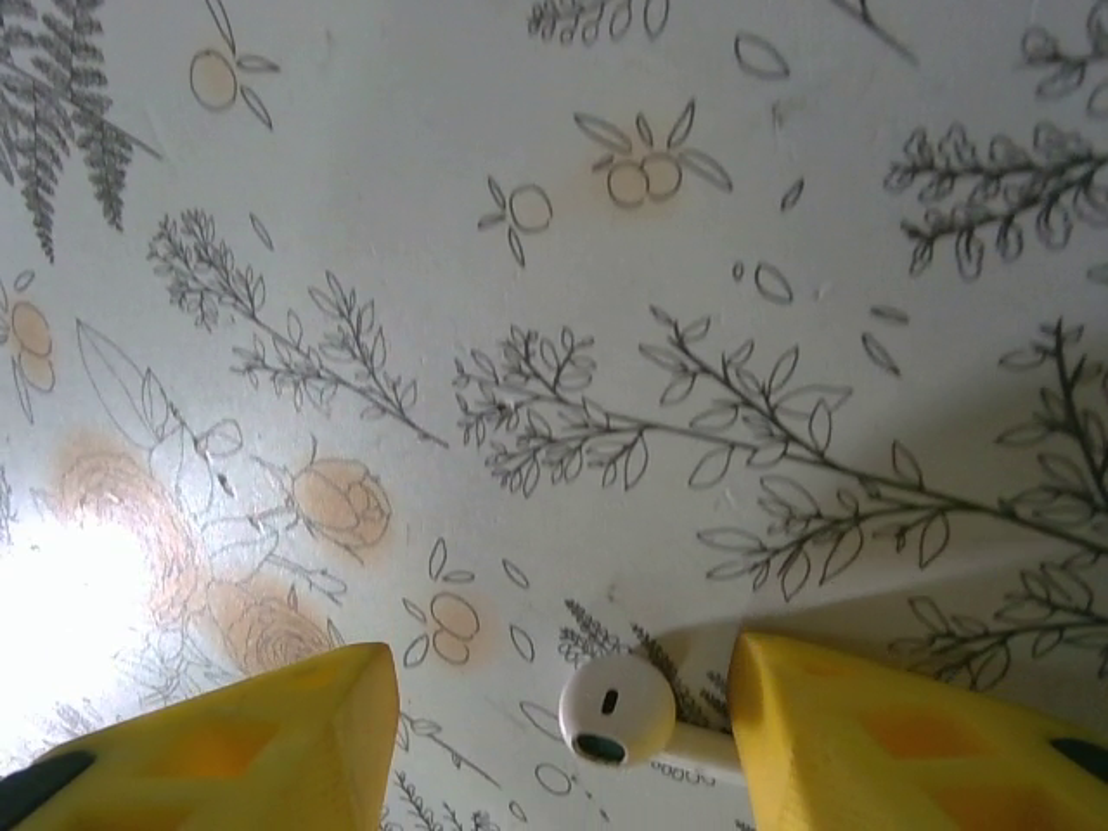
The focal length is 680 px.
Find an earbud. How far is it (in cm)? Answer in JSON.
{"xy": [617, 708], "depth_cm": 9.1}
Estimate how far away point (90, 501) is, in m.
0.136
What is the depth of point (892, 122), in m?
0.068
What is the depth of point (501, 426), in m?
0.095
